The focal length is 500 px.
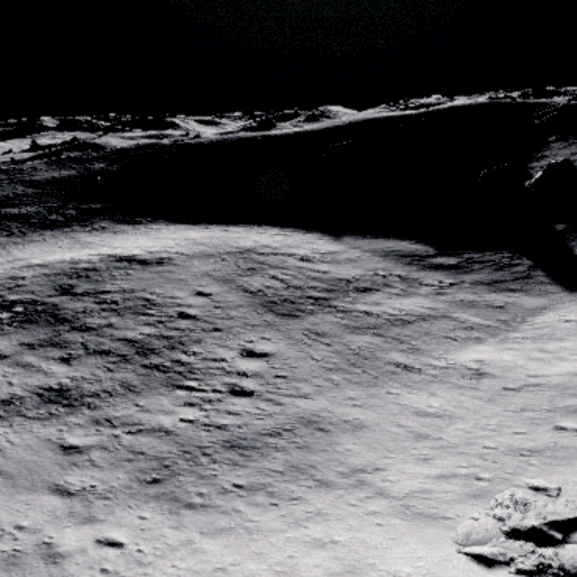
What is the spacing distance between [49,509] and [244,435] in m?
6.01

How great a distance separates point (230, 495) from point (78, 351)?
1221 centimetres

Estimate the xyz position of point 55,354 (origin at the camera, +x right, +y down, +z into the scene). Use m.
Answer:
(-10.62, 3.03, 22.00)

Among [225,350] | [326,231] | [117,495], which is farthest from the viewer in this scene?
[326,231]

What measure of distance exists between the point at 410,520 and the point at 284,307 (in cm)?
1556

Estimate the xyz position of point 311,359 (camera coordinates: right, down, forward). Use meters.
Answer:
(0.89, 3.02, 21.20)

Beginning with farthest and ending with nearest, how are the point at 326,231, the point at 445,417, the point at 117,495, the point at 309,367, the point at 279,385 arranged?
the point at 326,231 → the point at 309,367 → the point at 279,385 → the point at 445,417 → the point at 117,495

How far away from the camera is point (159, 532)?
1207 cm

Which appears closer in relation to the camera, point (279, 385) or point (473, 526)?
point (473, 526)

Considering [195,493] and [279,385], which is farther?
[279,385]

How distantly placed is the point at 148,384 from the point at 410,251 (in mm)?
22262

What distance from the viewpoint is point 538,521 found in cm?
1078

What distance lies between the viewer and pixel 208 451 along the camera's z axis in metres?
15.4

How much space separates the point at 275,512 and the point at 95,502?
193 inches

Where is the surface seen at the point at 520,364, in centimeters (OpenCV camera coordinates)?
(888, 295, 1989)

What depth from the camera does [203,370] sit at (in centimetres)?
2052

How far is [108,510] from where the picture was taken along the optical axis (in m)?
12.9

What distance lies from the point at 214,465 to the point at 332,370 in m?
7.16

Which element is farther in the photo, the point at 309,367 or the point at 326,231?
the point at 326,231

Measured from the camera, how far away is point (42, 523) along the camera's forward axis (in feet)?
40.7

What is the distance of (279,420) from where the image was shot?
17.1 meters

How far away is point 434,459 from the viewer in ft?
47.4

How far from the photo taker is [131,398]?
18.5 metres
